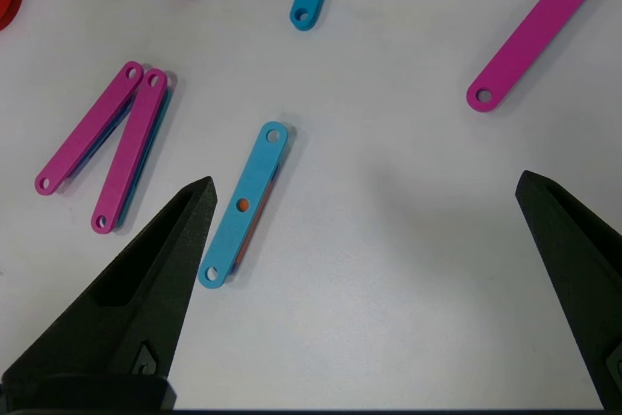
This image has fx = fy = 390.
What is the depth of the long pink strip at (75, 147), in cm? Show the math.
Real size ≈ 13.0 cm
Opposite edges: (40, 193), (140, 65)
Size in pixels = sqrt((140 - 40)^2 + (193 - 65)^2) = 162 px
Depth = focal length * real size / size in pixels = 390 * 13.0 / 162 = 31.3 cm
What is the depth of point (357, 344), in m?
0.243
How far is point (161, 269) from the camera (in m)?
0.084
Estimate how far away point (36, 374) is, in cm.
6.2
